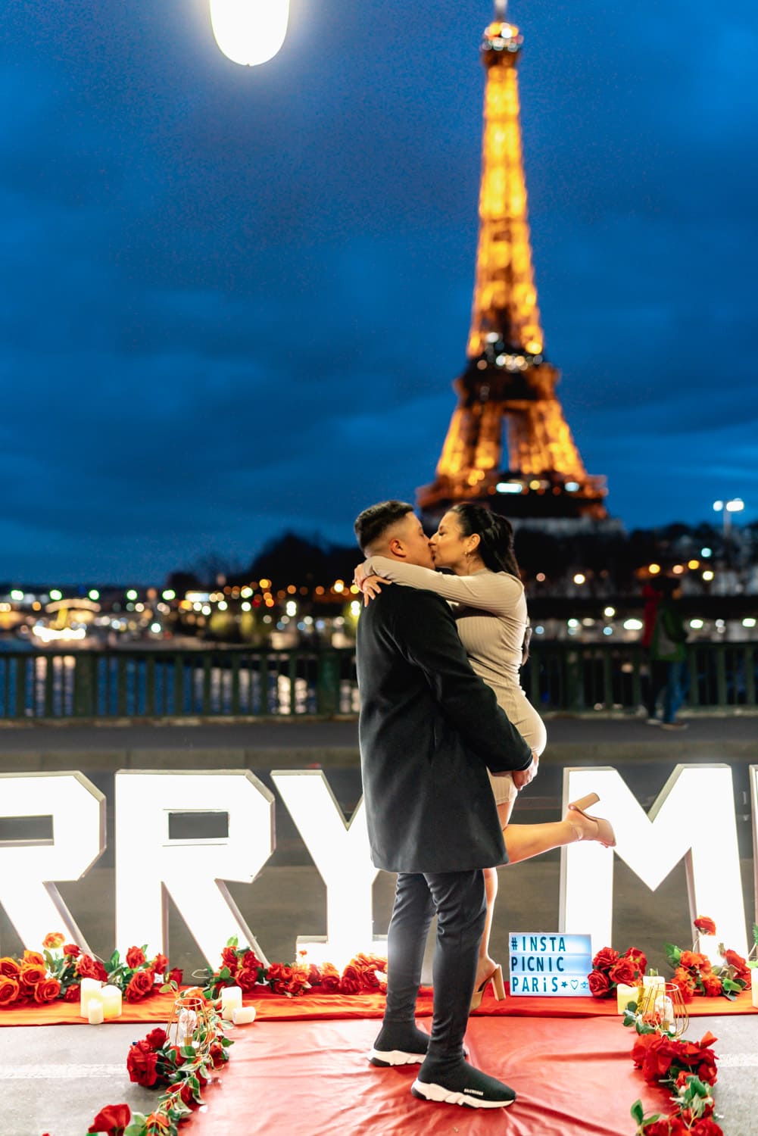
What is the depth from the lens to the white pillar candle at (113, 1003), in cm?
453.9
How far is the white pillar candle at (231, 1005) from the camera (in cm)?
446.9
